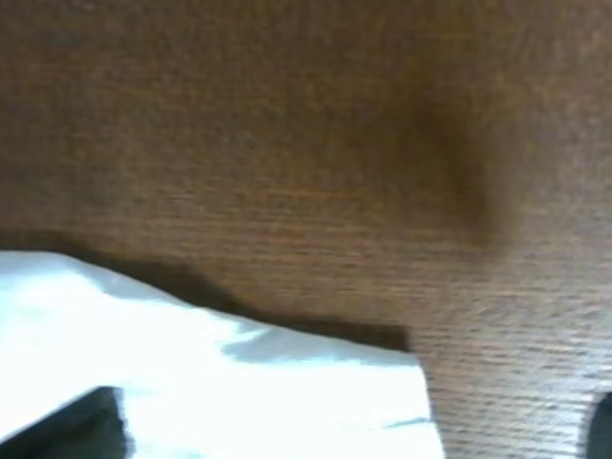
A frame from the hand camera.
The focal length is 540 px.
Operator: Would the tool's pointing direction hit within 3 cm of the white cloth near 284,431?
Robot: No.
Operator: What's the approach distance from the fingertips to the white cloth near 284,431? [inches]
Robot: 1.3 in.
